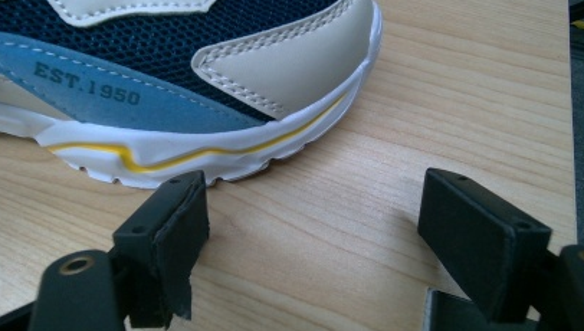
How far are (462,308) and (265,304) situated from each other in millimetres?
54

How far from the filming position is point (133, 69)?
0.265ft

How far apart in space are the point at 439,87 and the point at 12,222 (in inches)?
6.89

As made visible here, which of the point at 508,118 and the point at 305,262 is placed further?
the point at 508,118

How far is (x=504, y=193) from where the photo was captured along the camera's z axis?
113 millimetres

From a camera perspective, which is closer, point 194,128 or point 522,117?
point 194,128

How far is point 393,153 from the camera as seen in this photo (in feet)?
0.400

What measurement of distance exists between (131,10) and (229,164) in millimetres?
51

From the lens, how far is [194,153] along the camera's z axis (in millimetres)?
99

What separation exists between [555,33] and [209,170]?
0.182 m

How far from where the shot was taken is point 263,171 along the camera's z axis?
0.117 m

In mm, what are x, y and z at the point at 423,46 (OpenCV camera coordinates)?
(64, -58, 153)

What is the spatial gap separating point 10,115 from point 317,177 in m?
0.102

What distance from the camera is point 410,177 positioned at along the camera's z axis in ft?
0.382

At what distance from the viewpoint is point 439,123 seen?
0.424 ft

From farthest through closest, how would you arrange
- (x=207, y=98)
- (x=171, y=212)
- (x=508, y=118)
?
(x=508, y=118) → (x=207, y=98) → (x=171, y=212)

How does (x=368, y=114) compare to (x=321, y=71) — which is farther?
(x=368, y=114)

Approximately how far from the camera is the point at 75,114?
0.290 feet

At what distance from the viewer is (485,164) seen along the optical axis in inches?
4.69

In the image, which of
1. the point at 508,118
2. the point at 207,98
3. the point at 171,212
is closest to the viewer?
the point at 171,212

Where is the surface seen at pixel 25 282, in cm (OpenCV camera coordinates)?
(-8.4, 3.7, 9.7)

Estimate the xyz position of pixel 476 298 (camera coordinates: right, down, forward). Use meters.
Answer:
(0.041, 0.030, 0.069)

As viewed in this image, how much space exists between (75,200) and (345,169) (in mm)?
99
